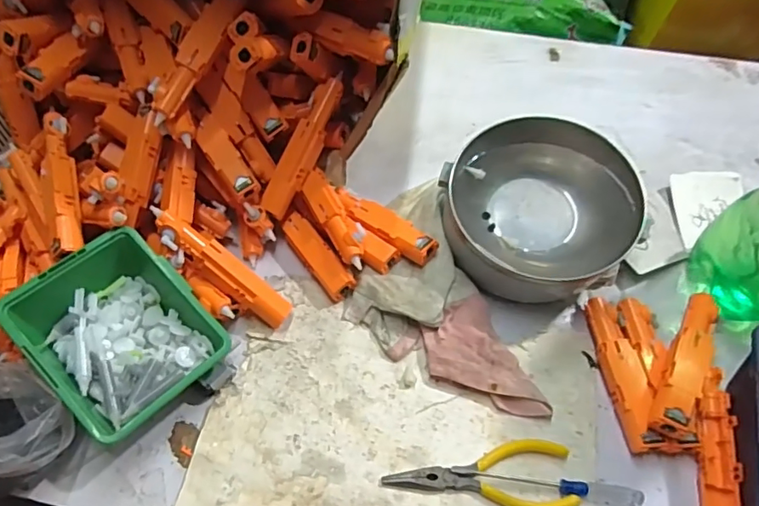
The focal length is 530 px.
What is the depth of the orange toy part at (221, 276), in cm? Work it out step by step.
Edge pixels: (150, 208), (289, 316)
Actual size ≈ 13.7 cm
Size in the image = √((289 − 150)² + (316 − 208)²) = 176 px
Depth = focal length × actual size ÷ size in the image = 530 × 13.7 ÷ 176 = 41.3 cm
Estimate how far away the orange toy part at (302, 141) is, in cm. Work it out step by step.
Edge pixels: (339, 78), (270, 215)
Actual size ≈ 12.8 cm
Size in the image = √((339 − 270)² + (215 − 78)²) = 153 px
Depth = focal length × actual size ÷ size in the image = 530 × 12.8 ÷ 153 = 44.3 cm
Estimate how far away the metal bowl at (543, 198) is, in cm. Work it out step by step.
Edge pixels: (440, 206), (647, 207)
Actual size ≈ 16.8 cm
Size in the image = √((647 − 440)² + (207 − 206)²) = 207 px
Depth = focal length × actual size ÷ size in the image = 530 × 16.8 ÷ 207 = 43.0 cm
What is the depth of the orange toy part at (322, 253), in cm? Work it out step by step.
Edge pixels: (288, 217), (346, 293)
Actual size ≈ 8.1 cm
Size in the image = √((346 − 288)² + (293 − 217)²) = 96 px
Depth = focal length × actual size ÷ size in the image = 530 × 8.1 ÷ 96 = 44.7 cm
